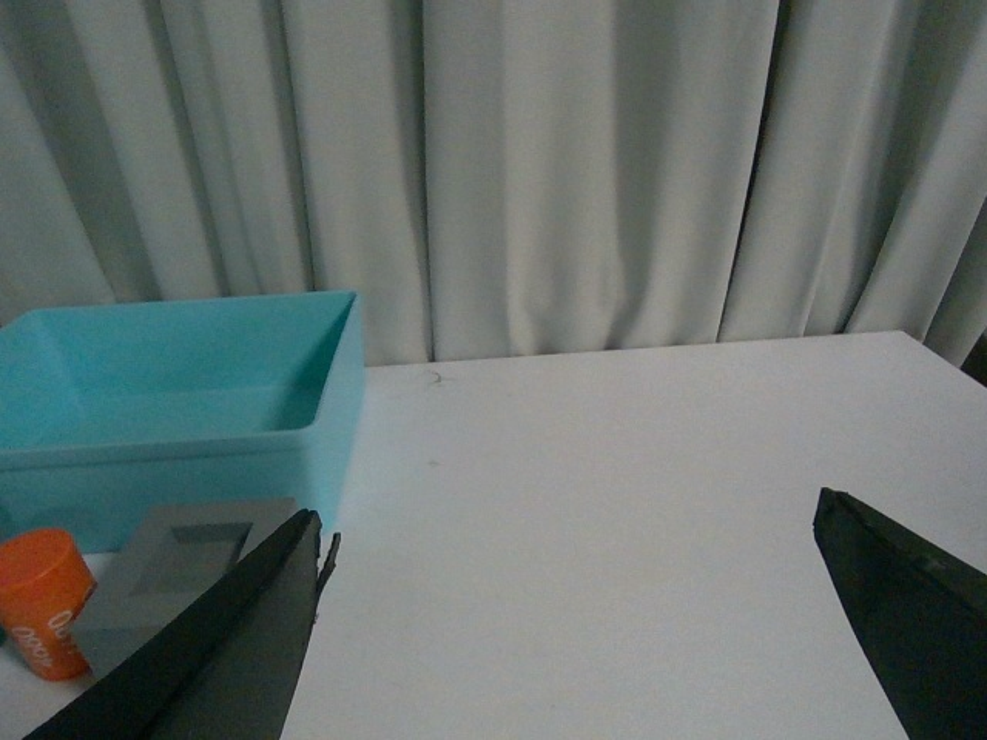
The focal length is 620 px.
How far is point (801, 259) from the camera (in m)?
0.65
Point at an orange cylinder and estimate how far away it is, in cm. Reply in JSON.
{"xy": [47, 578], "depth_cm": 33.4}
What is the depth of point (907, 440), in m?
0.54
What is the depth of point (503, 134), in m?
0.53
